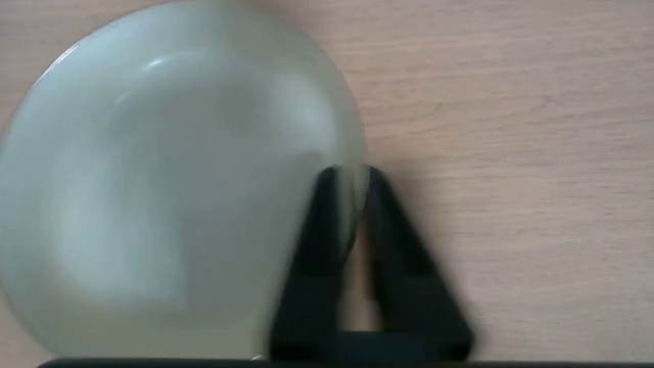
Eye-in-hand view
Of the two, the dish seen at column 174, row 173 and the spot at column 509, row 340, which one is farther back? the dish seen at column 174, row 173
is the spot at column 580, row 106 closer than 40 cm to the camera yep
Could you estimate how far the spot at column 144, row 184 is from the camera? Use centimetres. about 15.4 cm
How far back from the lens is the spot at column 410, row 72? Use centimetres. about 16.1 cm
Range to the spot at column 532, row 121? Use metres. about 0.150 m
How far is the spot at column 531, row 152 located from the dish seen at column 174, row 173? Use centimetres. about 16.0 cm
